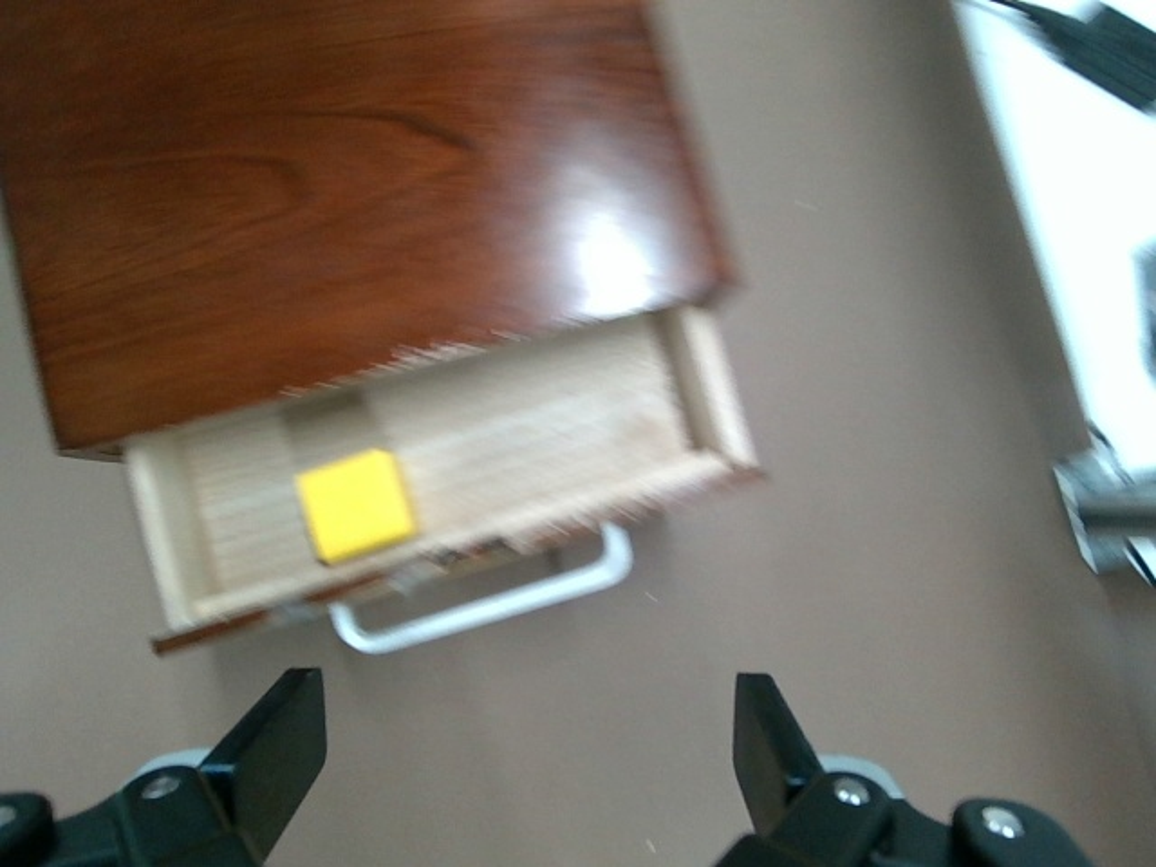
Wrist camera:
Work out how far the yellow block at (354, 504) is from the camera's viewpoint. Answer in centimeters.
37.5 centimeters.
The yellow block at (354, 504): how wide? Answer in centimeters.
5.4 centimeters.
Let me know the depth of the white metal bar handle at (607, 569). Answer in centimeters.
41.6 centimeters.
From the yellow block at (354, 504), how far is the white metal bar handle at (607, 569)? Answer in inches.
5.9 inches.
